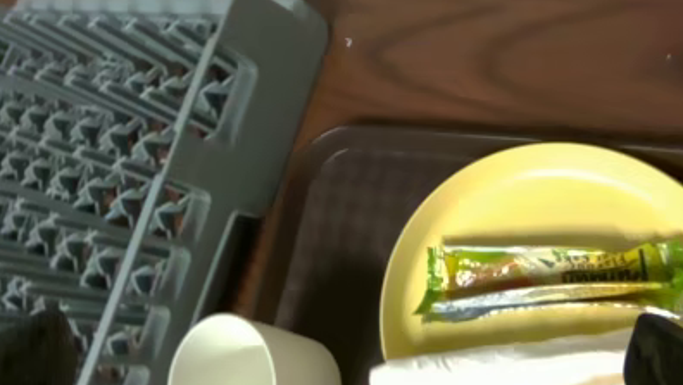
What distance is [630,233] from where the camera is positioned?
0.958 ft

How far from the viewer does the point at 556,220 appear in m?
0.31

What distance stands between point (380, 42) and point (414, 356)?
22.5 cm

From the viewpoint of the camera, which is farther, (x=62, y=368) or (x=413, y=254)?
(x=413, y=254)

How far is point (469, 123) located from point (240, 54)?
0.528ft

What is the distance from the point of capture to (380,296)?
0.36 m

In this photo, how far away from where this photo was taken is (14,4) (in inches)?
29.79

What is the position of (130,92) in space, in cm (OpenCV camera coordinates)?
(-19.3, -9.2, 50.7)

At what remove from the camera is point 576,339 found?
27.4cm

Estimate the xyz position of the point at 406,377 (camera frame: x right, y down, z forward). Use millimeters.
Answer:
(34, 97, 303)

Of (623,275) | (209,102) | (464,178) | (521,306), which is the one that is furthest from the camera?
(209,102)

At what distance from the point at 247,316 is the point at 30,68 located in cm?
43.5

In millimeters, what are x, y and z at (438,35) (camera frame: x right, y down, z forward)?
(69, -112, 391)

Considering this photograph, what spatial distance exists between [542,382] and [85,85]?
0.47 metres

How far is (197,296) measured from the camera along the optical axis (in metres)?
0.39

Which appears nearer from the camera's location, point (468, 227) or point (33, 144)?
point (468, 227)

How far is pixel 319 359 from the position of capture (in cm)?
34.0

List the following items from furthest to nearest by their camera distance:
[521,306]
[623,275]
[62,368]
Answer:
[521,306] > [623,275] > [62,368]

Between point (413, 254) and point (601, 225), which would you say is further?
point (413, 254)

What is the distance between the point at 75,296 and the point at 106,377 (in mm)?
156

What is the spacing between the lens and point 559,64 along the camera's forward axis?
33.9 cm

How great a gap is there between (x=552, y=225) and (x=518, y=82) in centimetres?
9.6

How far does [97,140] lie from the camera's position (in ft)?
1.77
